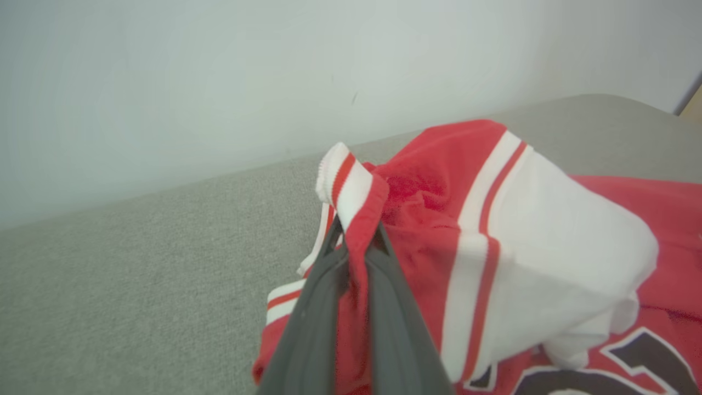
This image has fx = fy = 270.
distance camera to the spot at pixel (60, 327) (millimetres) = 152
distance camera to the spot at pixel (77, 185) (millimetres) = 364
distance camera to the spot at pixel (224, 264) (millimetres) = 186
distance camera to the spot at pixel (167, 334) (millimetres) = 148
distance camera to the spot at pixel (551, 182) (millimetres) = 141
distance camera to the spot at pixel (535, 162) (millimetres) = 147
